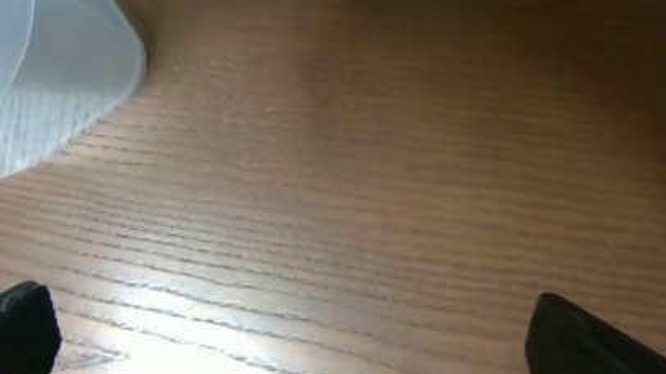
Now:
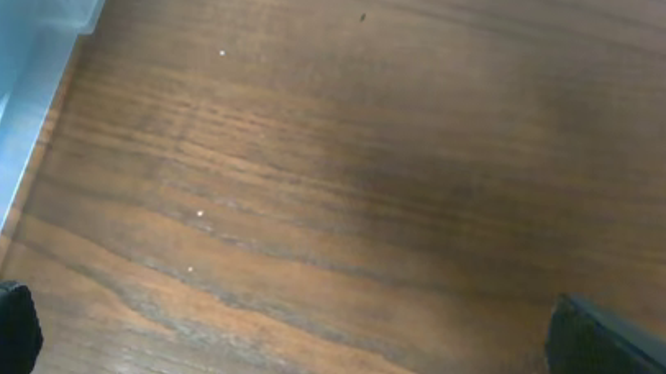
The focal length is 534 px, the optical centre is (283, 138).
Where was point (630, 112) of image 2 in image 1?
out of view
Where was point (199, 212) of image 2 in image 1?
out of view
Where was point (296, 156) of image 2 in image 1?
out of view
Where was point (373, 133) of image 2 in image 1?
out of view
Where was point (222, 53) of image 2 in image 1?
out of view
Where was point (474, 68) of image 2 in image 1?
out of view
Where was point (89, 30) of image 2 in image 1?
out of view
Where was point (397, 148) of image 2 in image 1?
out of view
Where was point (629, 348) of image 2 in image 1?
on the gripper
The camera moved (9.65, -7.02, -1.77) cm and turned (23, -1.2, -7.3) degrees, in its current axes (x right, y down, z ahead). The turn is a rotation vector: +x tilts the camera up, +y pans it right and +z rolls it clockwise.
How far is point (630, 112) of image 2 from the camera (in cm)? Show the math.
Same point in image 1: out of view, so can't triangulate
Estimated depth ≈ 26.3 cm
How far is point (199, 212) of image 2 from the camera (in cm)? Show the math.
Same point in image 1: out of view, so can't triangulate
Estimated depth ≈ 25.7 cm
